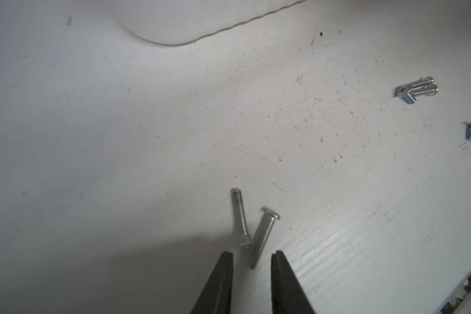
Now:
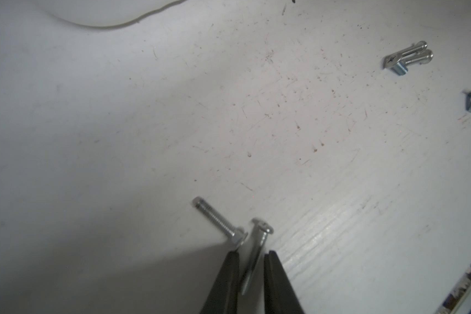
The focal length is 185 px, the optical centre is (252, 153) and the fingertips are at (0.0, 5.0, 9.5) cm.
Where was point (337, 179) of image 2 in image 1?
[353, 187]
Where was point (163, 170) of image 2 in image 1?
[210, 165]
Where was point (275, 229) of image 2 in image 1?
[299, 225]
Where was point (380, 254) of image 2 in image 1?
[388, 256]
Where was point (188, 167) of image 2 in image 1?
[230, 165]
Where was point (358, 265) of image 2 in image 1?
[369, 263]
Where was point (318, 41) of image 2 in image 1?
[341, 69]
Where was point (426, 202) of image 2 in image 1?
[428, 215]
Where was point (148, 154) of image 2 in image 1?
[198, 151]
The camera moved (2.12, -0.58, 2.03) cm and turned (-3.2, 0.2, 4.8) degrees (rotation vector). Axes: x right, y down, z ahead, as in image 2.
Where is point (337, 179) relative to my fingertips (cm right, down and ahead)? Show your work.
Same point in image 1: (353, 187)
Lens distortion: small
With the camera's turn undone = (353, 187) rotated by (3.2, -0.2, -4.8) degrees = (353, 168)
Shift in x = 353 - 337 = 16 px
Pixels from centre = 353 - 252 = 101 px
Depth = (focal length * move right - pixels from centre * move ahead) / shift = (185 * 2.12 - 101 * 2.03) / 16 = (392.2 - 205.03) / 16 = 187.17 / 16 = 11.7 cm
Right of the camera = (x - centre x) * depth / focal length = (337 - 252) * 11.7 / 185 = 5.4 cm
Down from the camera = (y - centre y) * depth / focal length = (179 - 153) * 11.7 / 185 = 1.6 cm
From the fingertips = (right, down, depth) - fingertips = (5.4, 1.6, 11.7) - (0.0, 5.0, 9.5) = (5.4, -3.4, 2.2) cm
Between the fingers? no
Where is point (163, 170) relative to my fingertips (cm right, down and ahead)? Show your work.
Same point in image 1: (210, 165)
Lens distortion: small
With the camera's turn undone = (210, 165) rotated by (3.2, -0.2, -4.8) degrees = (210, 158)
Shift in x = 210 - 163 = 47 px
Pixels from centre = 210 - 252 = -42 px
Depth = (focal length * move right - pixels from centre * move ahead) / shift = (185 * 2.12 - (-42) * 2.03) / 47 = (392.2 - (-85.26)) / 47 = 477.46 / 47 = 10.2 cm
Right of the camera = (x - centre x) * depth / focal length = (163 - 252) * 10.2 / 185 = -4.9 cm
Down from the camera = (y - centre y) * depth / focal length = (170 - 153) * 10.2 / 185 = 0.9 cm
From the fingertips = (right, down, depth) - fingertips = (-4.9, 0.9, 10.2) - (0.0, 5.0, 9.5) = (-4.9, -4.1, 0.7) cm
Between the fingers? no
